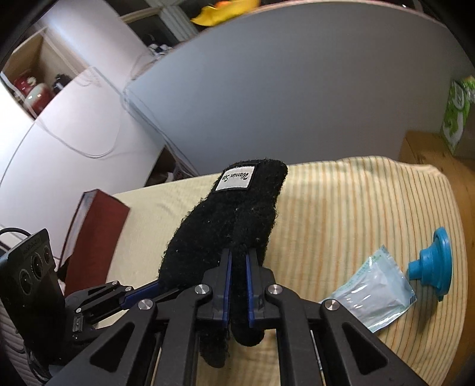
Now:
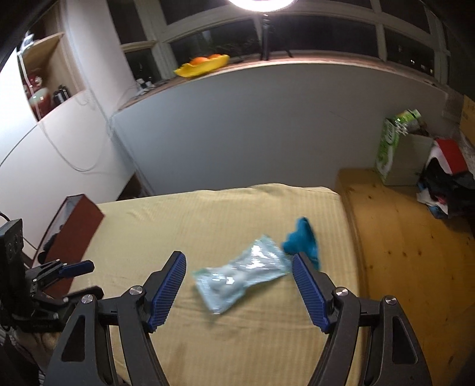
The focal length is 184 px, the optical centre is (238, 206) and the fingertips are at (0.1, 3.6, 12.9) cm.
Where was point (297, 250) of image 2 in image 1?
[431, 279]
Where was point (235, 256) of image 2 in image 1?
[340, 285]
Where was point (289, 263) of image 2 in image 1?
[413, 295]
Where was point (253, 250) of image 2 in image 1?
[366, 274]
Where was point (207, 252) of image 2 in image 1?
[296, 278]
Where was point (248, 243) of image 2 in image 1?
[357, 262]
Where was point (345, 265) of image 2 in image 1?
[460, 293]
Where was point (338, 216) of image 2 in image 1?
[454, 214]
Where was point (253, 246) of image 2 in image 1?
[367, 267]
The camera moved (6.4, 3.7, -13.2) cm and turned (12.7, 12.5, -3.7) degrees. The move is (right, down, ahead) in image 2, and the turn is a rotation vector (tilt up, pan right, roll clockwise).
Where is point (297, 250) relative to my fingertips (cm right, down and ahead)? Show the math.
Match in image 1: (431, 279)
Lens distortion: too large to triangulate
Depth by eye ≈ 23.0 cm
Right of the camera ≈ 7.8 cm
Down from the camera ≈ 5.9 cm
Offset = (right, down, depth) - fingertips = (7.8, 5.9, 23.0) - (0.1, 3.6, 12.9) = (7.7, 2.3, 10.1) cm
Between the fingers? no
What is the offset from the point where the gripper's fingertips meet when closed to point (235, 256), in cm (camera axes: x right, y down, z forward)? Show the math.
Match in image 1: (340, 285)
Lens distortion: too large to triangulate
Depth by eye ≈ 27.5 cm
Right of the camera ≈ -0.4 cm
Down from the camera ≈ 7.7 cm
Offset = (right, down, depth) - fingertips = (-0.4, 7.7, 27.5) - (0.1, 3.6, 12.9) = (-0.5, 4.1, 14.6) cm
Between the fingers? no
